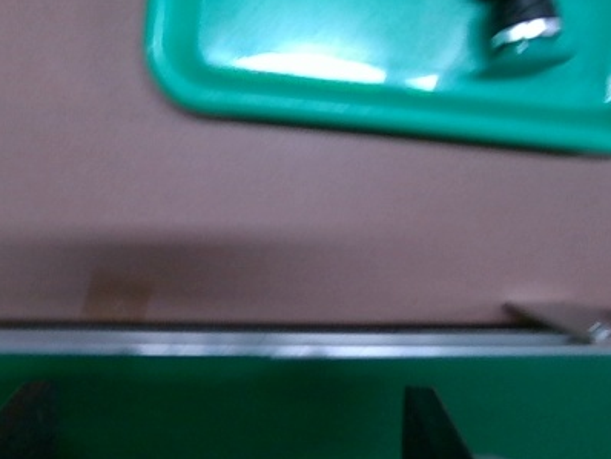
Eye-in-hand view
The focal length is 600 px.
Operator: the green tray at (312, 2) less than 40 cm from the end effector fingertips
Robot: Yes
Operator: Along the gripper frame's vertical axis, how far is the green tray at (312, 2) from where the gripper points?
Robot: 13.2 cm up
